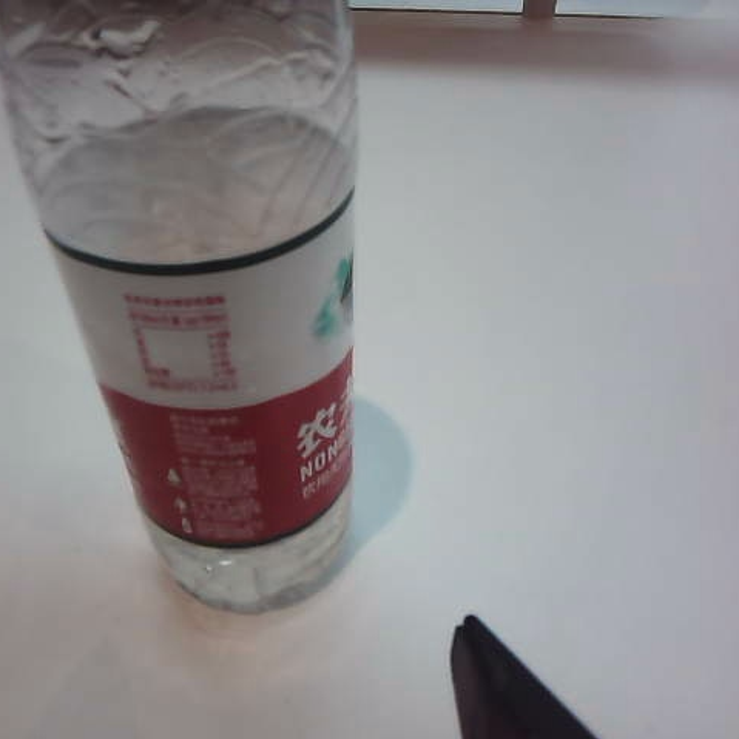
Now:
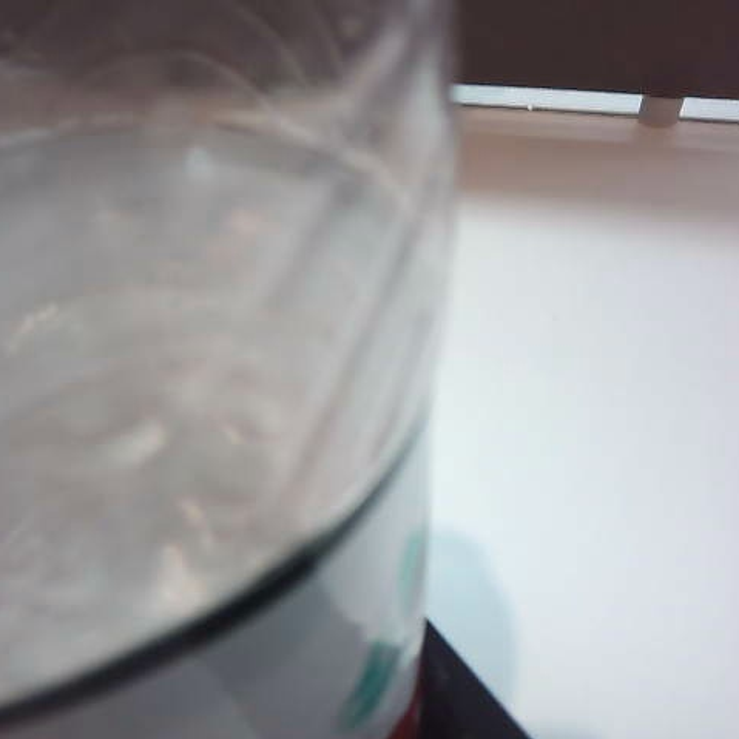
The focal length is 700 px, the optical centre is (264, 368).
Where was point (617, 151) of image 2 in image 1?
[505, 36]
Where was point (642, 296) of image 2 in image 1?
[524, 117]
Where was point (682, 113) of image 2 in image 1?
[556, 11]
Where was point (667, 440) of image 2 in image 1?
[543, 197]
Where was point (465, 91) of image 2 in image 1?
[376, 1]
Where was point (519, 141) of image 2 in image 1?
[422, 31]
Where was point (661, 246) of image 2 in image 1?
[539, 88]
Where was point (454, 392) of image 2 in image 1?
[366, 179]
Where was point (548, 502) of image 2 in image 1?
[444, 238]
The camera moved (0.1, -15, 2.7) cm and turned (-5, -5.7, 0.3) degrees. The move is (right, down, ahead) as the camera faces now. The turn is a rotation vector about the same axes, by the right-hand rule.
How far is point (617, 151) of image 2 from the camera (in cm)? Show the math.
In image 1: (505, 36)
Lens distortion: small
Without the rotation = (505, 36) rotated by (5, 5.7, -0.3) degrees = (598, -60)
Disparity in y = -60 - 151 = -211 px
Pixels from centre = -60 - 368 = -428 px
Depth = (focal length × move down - pixels from centre × move ahead) / disparity = (700 × (-15) - (-428) × 2.7) / (-211) = (-10500 - (-1155.6)) / (-211) = -9344.4 / (-211) = 44.3 cm
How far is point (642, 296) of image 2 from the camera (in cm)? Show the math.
In image 1: (524, 117)
Lens distortion: small
Without the rotation = (524, 117) rotated by (5, 5.7, -0.3) degrees = (617, 31)
Disparity in y = 31 - 296 = -265 px
Pixels from centre = 31 - 368 = -337 px
Depth = (focal length × move down - pixels from centre × move ahead) / disparity = (700 × (-15) - (-337) × 2.7) / (-265) = (-10500 - (-909.9)) / (-265) = -9590.1 / (-265) = 36.2 cm
